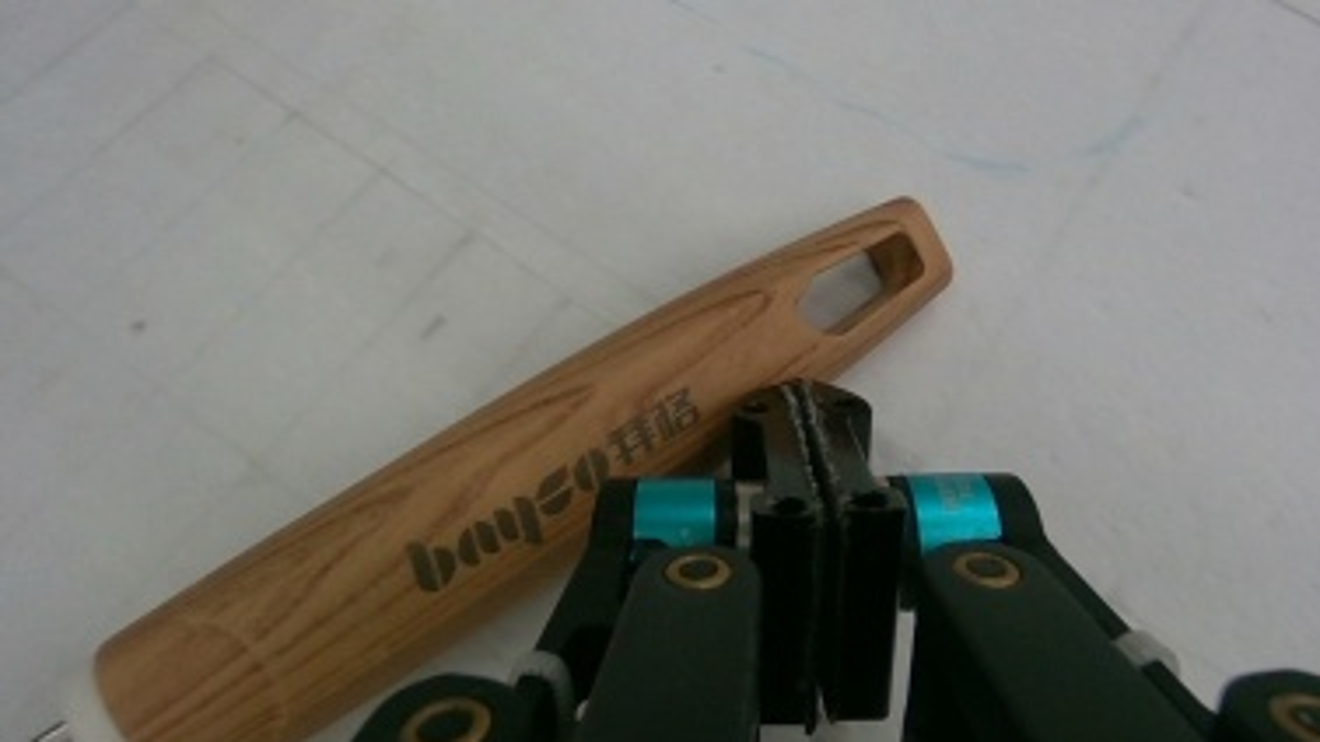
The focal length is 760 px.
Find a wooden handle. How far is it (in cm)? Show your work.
Location: (288, 638)
Edge pixels: (125, 736), (936, 237)
Span in pixels = sqrt((936 - 125)**2 + (736 - 237)**2) = 952 px
Actual span ~ 12.4 cm
Distance from the camera = focal length * actual span / span in pixels = 760 * 12.4 / 952 = 9.9 cm
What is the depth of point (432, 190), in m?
0.122
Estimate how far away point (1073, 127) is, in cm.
13.3
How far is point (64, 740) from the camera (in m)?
0.092
